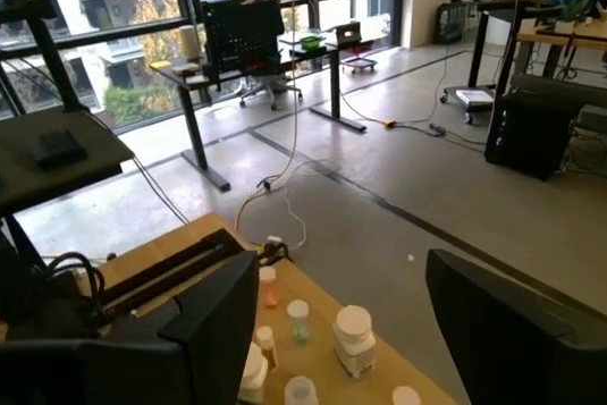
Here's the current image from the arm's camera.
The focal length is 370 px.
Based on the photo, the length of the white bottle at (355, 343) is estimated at 87 mm.
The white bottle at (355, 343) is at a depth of 407 mm.
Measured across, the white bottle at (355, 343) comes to 45 mm.
